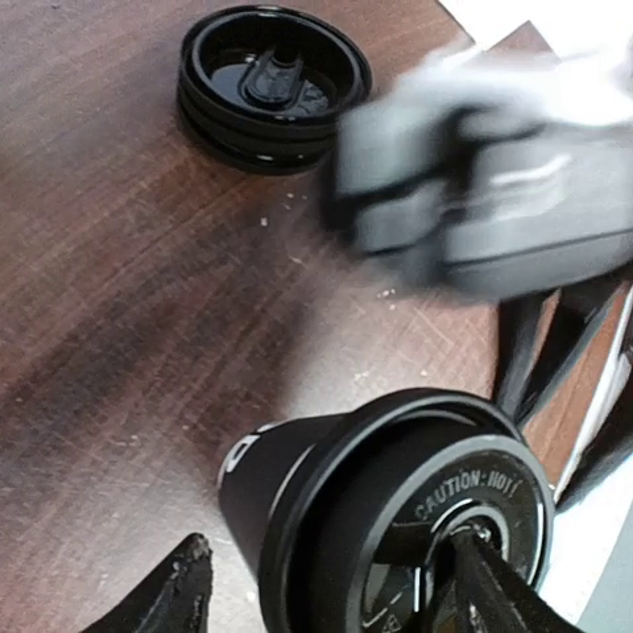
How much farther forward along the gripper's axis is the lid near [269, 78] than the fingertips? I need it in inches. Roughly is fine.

6in

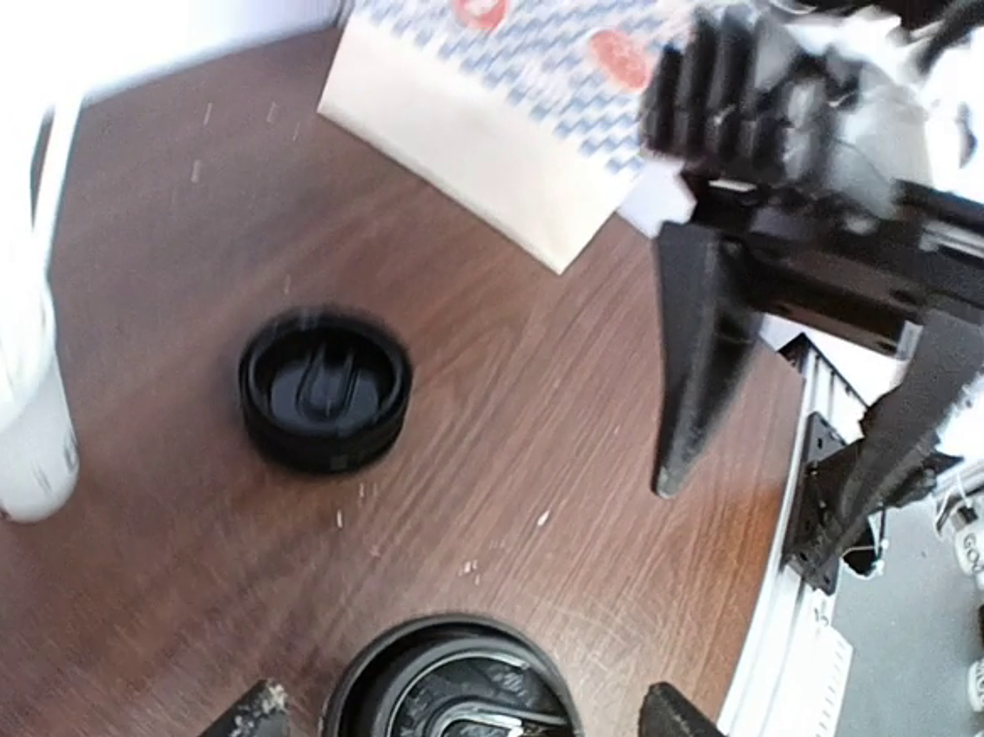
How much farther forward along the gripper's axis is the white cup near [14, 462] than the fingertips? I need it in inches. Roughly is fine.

4in

